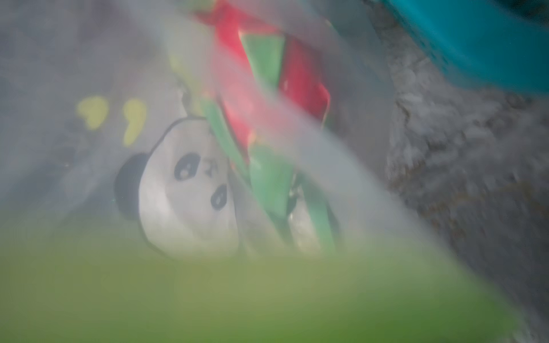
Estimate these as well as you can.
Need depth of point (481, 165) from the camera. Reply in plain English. Around 12.9 centimeters.
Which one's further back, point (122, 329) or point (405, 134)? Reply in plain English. I think point (405, 134).
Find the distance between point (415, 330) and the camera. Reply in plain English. Approximately 6.0 centimeters.
